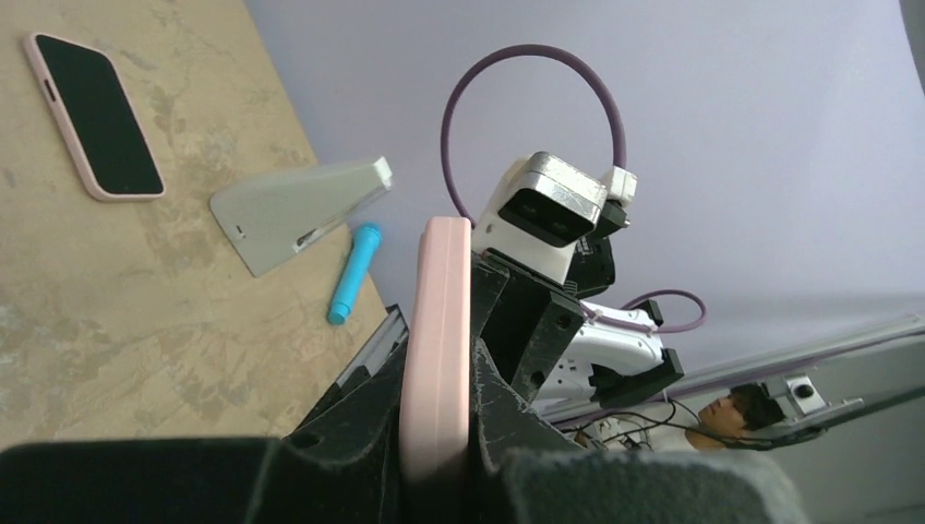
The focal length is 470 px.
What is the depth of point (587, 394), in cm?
53.4
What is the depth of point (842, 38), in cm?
67.3
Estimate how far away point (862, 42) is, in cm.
67.1
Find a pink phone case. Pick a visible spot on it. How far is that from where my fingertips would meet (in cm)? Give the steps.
Where the fingertips would meet: pixel (444, 343), depth: about 14.8 cm
Pink phone case: pixel (434, 386), depth: about 8.3 cm
Ahead = object depth - fingertip depth = 8.3 - 14.8 = -6.5 cm
Right of the fingertips: about 0.2 cm
Down from the fingertips: about -0.3 cm
Total distance = sqrt(ahead^2 + right^2 + down^2) = sqrt((-6.5)^2 + 0.2^2 + (-0.3)^2) = 6.5 cm
